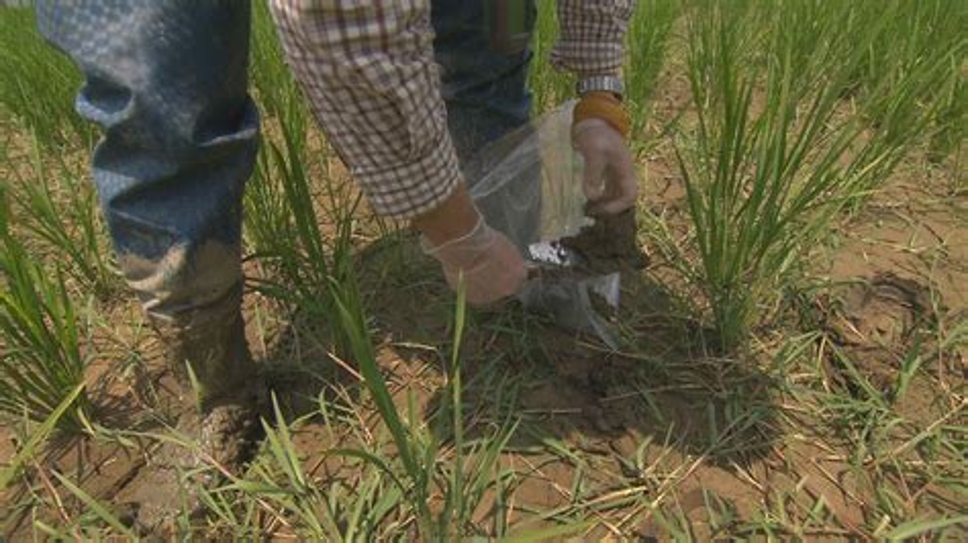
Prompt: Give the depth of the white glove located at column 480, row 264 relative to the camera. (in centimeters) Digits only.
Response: 78.2

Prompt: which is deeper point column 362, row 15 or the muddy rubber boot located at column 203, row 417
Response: muddy rubber boot located at column 203, row 417

